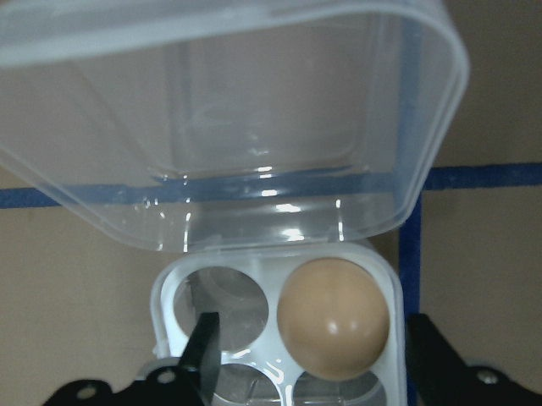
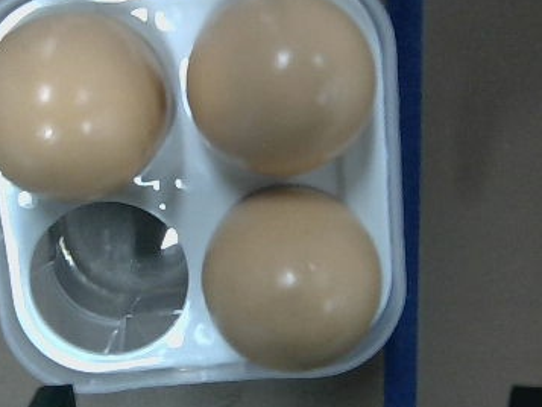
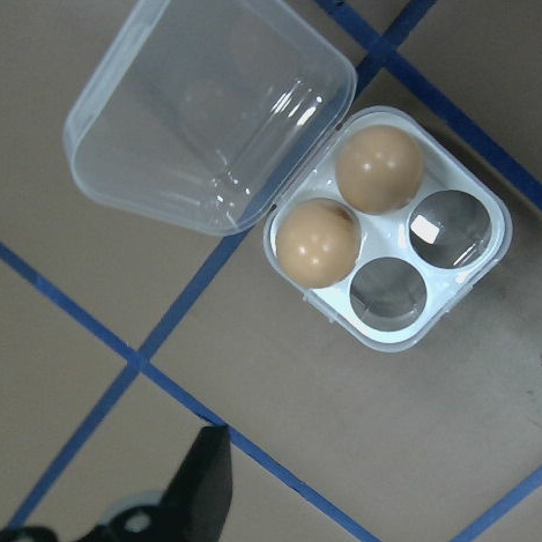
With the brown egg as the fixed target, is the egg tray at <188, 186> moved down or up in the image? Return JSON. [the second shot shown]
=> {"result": "down"}
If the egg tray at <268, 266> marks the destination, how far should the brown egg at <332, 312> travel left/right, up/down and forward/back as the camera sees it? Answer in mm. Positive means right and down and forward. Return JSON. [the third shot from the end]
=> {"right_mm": -21, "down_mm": -12, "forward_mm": 22}
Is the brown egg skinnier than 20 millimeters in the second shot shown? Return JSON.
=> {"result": false}
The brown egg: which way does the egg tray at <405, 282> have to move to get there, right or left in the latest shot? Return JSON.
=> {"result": "left"}
